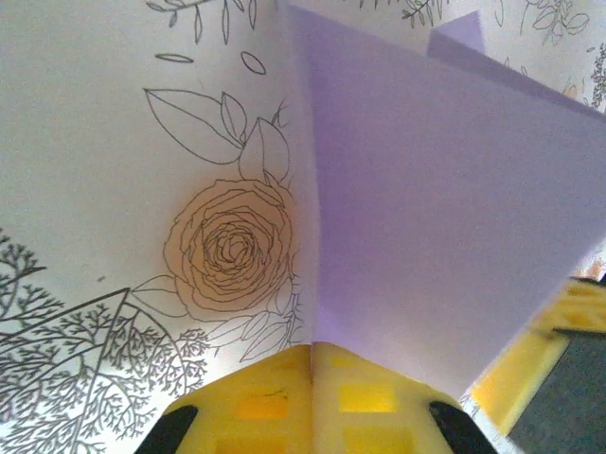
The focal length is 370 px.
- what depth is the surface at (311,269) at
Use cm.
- approximately 11.9 centimetres
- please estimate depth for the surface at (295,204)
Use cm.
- approximately 10.9 centimetres
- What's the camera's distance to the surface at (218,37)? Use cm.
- approximately 8.4 centimetres
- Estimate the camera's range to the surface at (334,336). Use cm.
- approximately 12.6 centimetres
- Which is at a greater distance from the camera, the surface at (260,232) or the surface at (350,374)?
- the surface at (260,232)
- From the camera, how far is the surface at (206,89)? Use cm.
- approximately 8.6 centimetres
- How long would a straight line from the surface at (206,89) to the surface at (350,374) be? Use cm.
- approximately 7.1 centimetres
